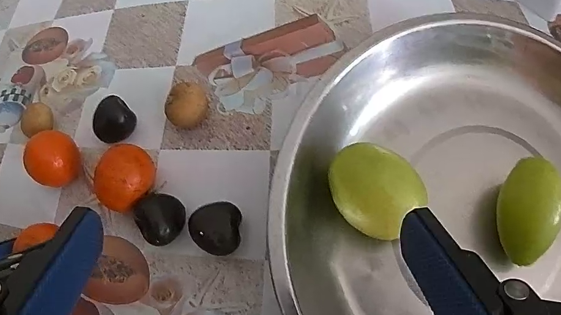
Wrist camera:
Would the large green fruit @ [531, 200] have to move leftward in the picture to reach its centre?
Answer: yes
Which would be the incorrect pick if the instruction was 'take the one on the right in this view', the large green fruit @ [531, 200] or the dark fruit @ [215, 225]?
Answer: the dark fruit
After spinning the image half a turn, is the metal bowl @ [466, 95] on the right-hand side?
Answer: no
Panning which way, right or left, would carry the metal bowl @ [466, 95] out of view before it ever reaches the centre?
Answer: left
